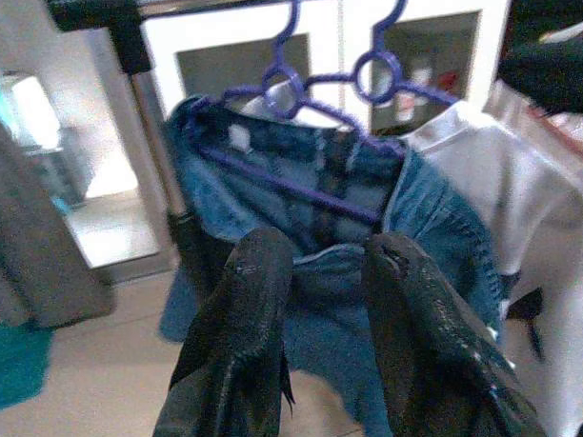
**Question:** Judge whether the spot at column 318, row 62 lies more than 2 m away from the camera. Return a boolean.
**Answer:** false

**Question:** Report the depth value at the spot at column 539, row 212. Report lengths in metres.
**Answer:** 0.272

**Question:** please estimate depth for the spot at column 333, row 134
Report lengths in metres.
**Answer:** 0.310

**Question:** Depth to the spot at column 418, row 231, please. Report lengths in metres.
**Answer:** 0.236

**Question:** Camera distance of the spot at column 451, row 193 (metres)?
**Answer:** 0.234

**Question:** How much farther than the spot at column 455, row 179 is the spot at column 194, row 44 from the camera (metres)?
**Answer:** 0.358

